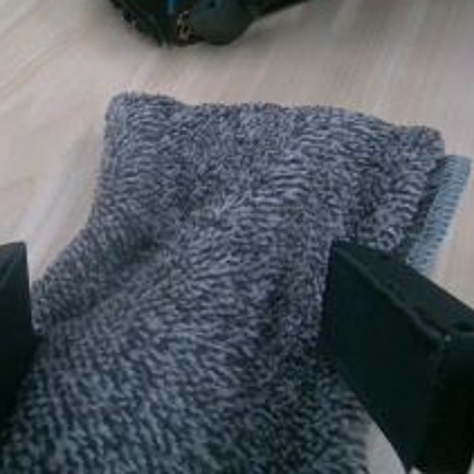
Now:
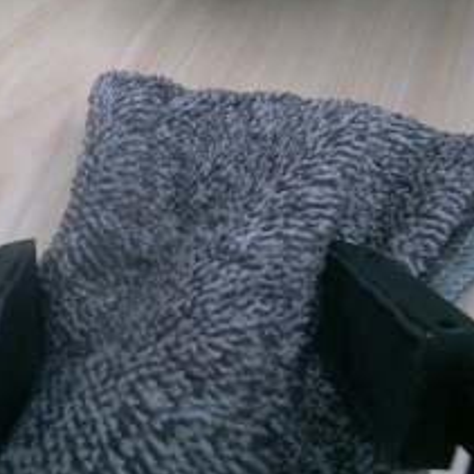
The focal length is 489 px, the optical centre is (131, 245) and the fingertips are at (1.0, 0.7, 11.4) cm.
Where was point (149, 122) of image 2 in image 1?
[156, 132]
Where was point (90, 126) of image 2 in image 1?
[109, 138]
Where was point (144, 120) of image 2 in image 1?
[152, 130]
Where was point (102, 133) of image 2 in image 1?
[121, 140]
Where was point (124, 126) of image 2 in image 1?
[138, 135]
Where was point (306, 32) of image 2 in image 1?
[296, 51]
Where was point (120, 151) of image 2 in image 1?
[136, 153]
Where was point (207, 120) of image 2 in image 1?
[202, 129]
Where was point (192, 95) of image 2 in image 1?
[189, 110]
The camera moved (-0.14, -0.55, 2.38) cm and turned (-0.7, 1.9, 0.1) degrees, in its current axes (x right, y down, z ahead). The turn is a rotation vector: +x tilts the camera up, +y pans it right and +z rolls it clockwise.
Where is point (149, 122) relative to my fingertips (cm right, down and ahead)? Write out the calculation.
Match in image 1: (156, 132)
Lens distortion: small
With the camera's turn undone = (156, 132) rotated by (0.7, -1.9, -0.1) degrees = (140, 126)
Shift in x = 140 − 149 = -9 px, too small to triangulate
Depth ≈ 10.6 cm
Right of the camera = (x − centre x) × depth / focal length = (149 − 131) × 10.6 / 489 = 0.4 cm
Down from the camera = (y − centre y) × depth / focal length = (122 − 245) × 10.6 / 489 = -2.7 cm
Offset = (right, down, depth) − fingertips = (0.4, -2.7, 10.6) − (1.0, 0.7, 11.4) = (-0.6, -3.4, -0.8) cm
Between the fingers? no
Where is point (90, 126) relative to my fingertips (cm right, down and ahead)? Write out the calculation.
Match in image 1: (109, 138)
Lens distortion: small
With the camera's turn undone = (109, 138) rotated by (0.7, -1.9, -0.1) degrees = (92, 132)
Shift in y = 132 − 126 = 6 px, too small to triangulate
Depth ≈ 11.1 cm
Right of the camera = (x − centre x) × depth / focal length = (90 − 131) × 11.1 / 489 = -0.9 cm
Down from the camera = (y − centre y) × depth / focal length = (126 − 245) × 11.1 / 489 = -2.7 cm
Offset = (right, down, depth) − fingertips = (-0.9, -2.7, 11.1) − (1.0, 0.7, 11.4) = (-1.9, -3.4, -0.3) cm
Between the fingers? no
